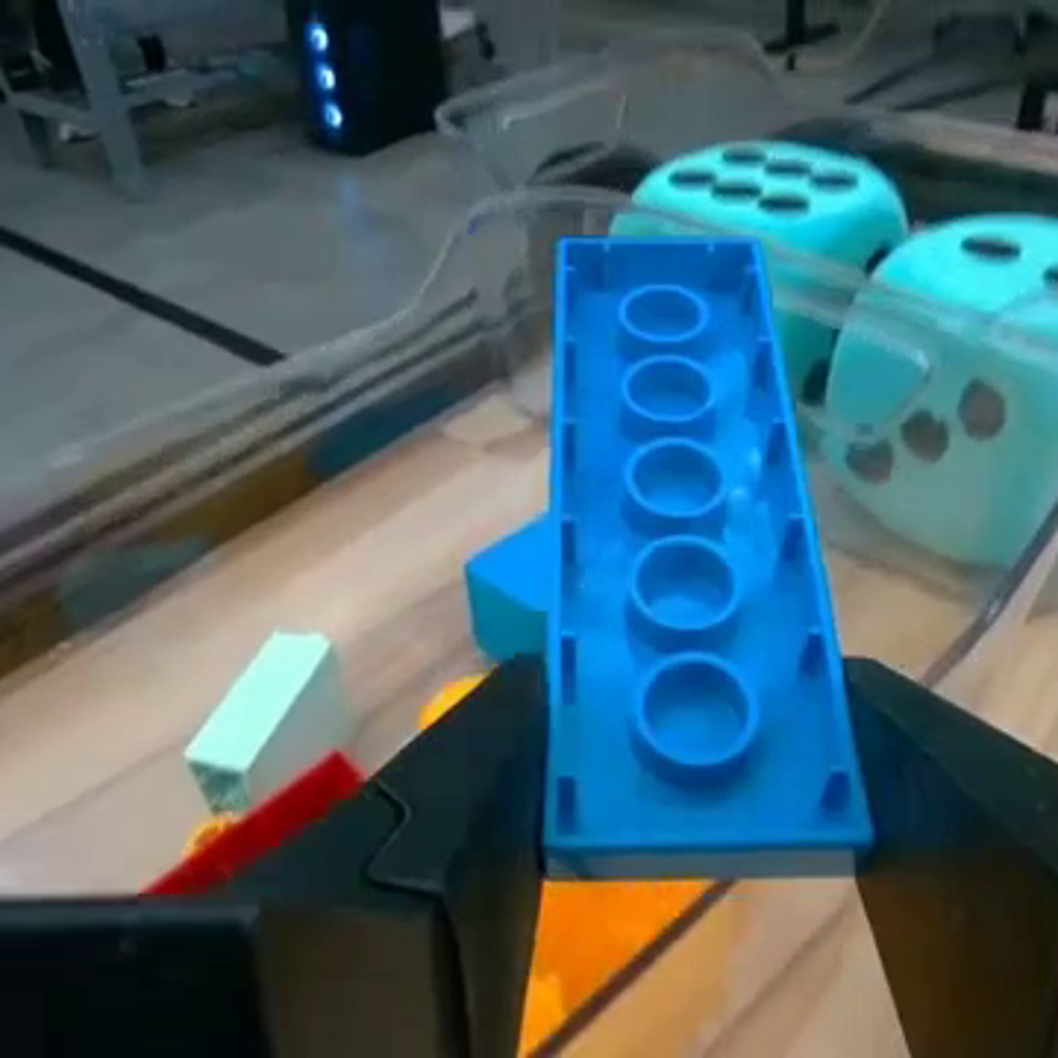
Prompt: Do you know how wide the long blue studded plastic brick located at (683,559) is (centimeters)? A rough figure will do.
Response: 3cm

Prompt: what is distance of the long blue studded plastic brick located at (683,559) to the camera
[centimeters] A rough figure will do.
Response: It's roughly 11cm from the lens.

